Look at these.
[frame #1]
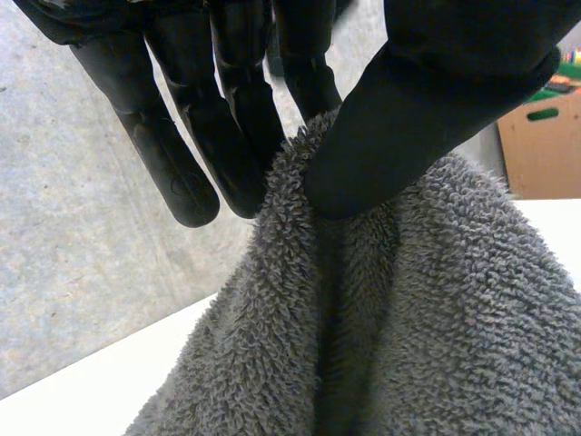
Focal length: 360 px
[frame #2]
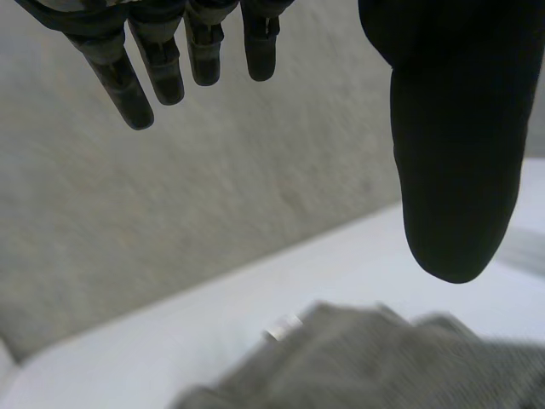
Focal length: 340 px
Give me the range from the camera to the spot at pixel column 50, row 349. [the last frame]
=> 56.8 centimeters.
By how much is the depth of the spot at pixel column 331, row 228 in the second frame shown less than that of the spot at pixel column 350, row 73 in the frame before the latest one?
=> 22.6 centimeters.
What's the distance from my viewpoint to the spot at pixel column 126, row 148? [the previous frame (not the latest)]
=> 68.9 centimeters.
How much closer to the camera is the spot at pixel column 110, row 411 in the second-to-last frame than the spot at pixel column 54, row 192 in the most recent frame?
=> 10.3 centimeters.
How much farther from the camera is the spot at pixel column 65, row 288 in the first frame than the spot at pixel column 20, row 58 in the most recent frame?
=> 12.2 centimeters.
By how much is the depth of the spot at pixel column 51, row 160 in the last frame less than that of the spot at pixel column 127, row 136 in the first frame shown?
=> 12.4 centimeters.
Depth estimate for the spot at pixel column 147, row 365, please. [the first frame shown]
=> 56.5 centimeters.
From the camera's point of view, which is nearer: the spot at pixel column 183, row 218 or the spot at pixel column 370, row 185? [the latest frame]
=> The spot at pixel column 183, row 218.
